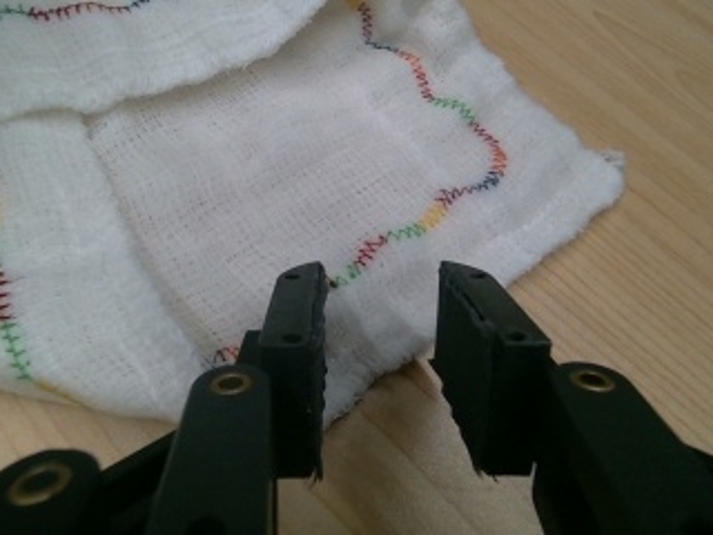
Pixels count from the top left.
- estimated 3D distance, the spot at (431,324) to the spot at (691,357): 72mm
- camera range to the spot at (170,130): 126mm
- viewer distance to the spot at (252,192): 125mm
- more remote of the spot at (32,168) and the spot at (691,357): the spot at (691,357)
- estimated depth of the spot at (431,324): 122mm
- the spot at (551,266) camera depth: 137mm
